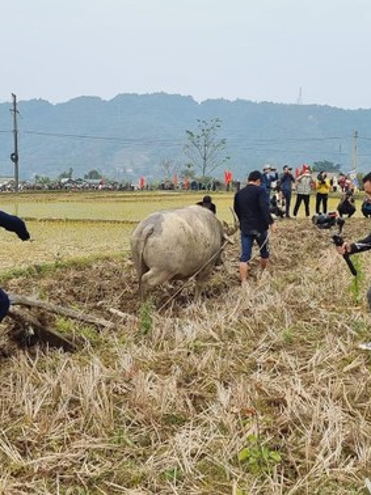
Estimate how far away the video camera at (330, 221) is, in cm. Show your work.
Edges: (311, 220), (345, 220)
Real size ~ 34.5 cm
Apparent size = 345 - 311 = 34 px
Focal length ~ 650 px
Depth = focal length * real size / apparent size = 650 * 34.5 / 34 = 659.6 cm
